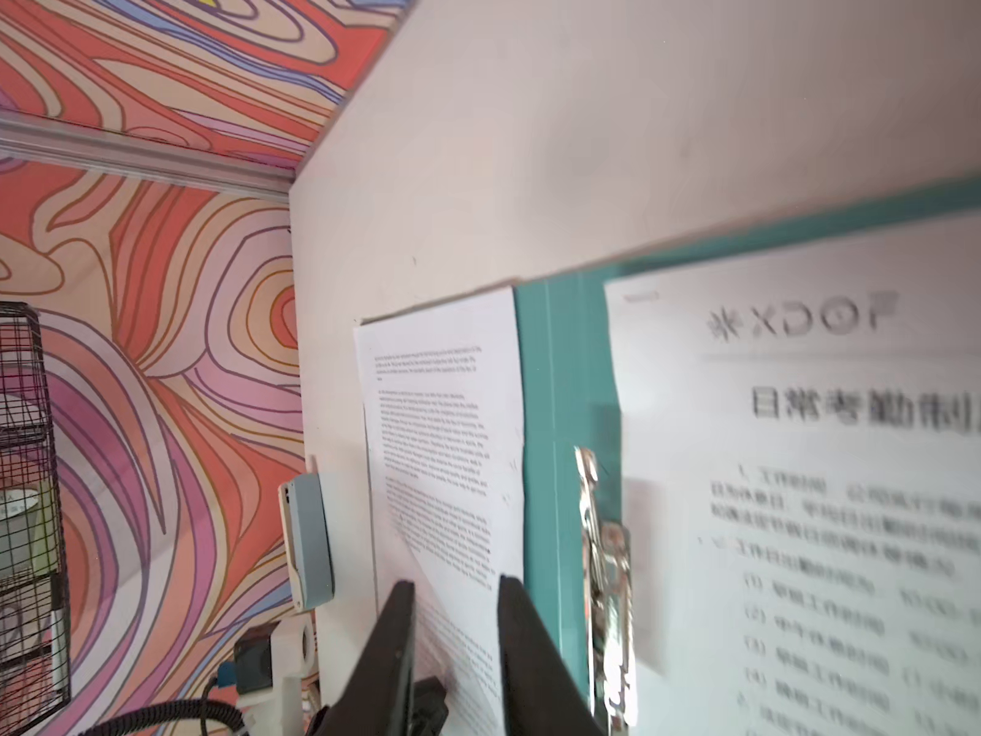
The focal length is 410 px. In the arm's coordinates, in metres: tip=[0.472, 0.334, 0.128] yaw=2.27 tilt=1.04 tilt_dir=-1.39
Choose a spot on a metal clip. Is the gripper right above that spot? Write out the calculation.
Metal clip: at (606, 538)
Where the gripper would land: (683, 507)
Error right in the image ≈ -0.034 m
Error up in the image ≈ -0.021 m
Image right, in the arm's axes = (cos(yaw), sin(yaw)) = (cos(2.27), sin(2.27)) = (-0.644, 0.765)
Image up, in the arm's axes = (-sin(yaw), cos(yaw)) = (-0.765, -0.644)
Move = error right * image right + error up * image up = -0.034 * (-0.644, 0.765) + (-0.021) * (-0.765, -0.644) = (0.038, -0.012) m
New position = tip + move = (0.472, 0.334) + (0.038, -0.012) = (0.510, 0.322) m
Distance to move = sqrt(0.038^2 + (-0.012)^2) = 0.040 m
Lined up (within 0.02 m)? 0.040 >= 0.02, so no
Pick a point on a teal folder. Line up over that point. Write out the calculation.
Teal folder: at (569, 387)
Where the gripper would land: (683, 507)
Error right in the image ≈ -0.053 m
Error up in the image ≈ 0.039 m
Image right, in the arm's axes = (cos(yaw), sin(yaw)) = (cos(2.27), sin(2.27)) = (-0.644, 0.765)
Image up, in the arm's axes = (-sin(yaw), cos(yaw)) = (-0.765, -0.644)
Move = error right * image right + error up * image up = -0.053 * (-0.644, 0.765) + 0.039 * (-0.765, -0.644) = (0.004, -0.066) m
New position = tip + move = (0.472, 0.334) + (0.004, -0.066) = (0.476, 0.268) m
Distance to move = sqrt(0.004^2 + (-0.066)^2) = 0.066 m
Already lined up (within 0.02 m)? 0.066 >= 0.02, so no
